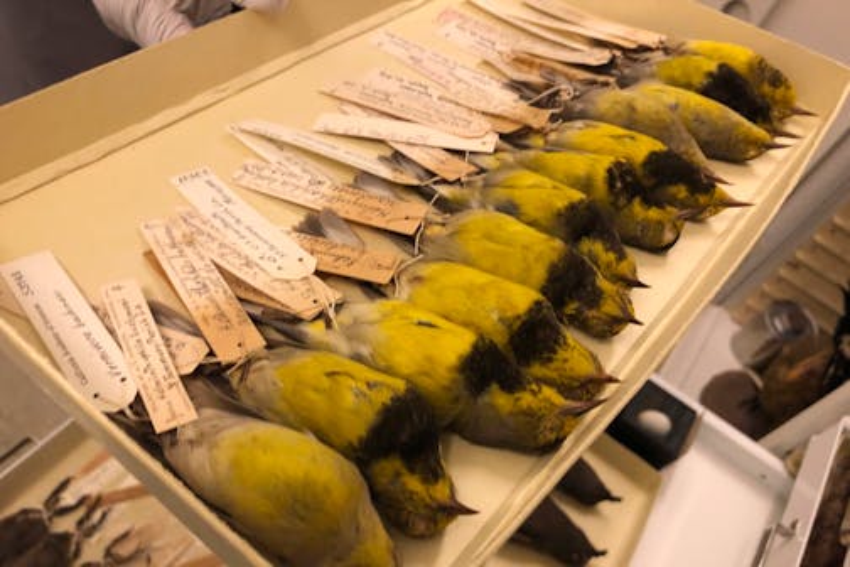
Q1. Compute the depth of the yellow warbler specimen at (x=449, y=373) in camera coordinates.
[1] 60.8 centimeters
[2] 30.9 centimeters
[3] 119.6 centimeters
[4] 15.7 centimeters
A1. 2

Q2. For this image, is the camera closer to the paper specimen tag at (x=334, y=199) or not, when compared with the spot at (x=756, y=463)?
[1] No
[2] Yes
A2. 2

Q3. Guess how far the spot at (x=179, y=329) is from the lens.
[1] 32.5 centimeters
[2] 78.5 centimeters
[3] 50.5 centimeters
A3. 1

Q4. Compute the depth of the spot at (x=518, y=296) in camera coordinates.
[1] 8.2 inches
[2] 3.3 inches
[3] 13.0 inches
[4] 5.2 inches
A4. 3

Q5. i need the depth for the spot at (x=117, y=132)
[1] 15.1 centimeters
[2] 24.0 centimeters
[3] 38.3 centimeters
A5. 3

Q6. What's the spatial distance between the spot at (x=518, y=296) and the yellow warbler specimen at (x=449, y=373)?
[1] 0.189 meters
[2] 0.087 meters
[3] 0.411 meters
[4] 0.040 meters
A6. 4

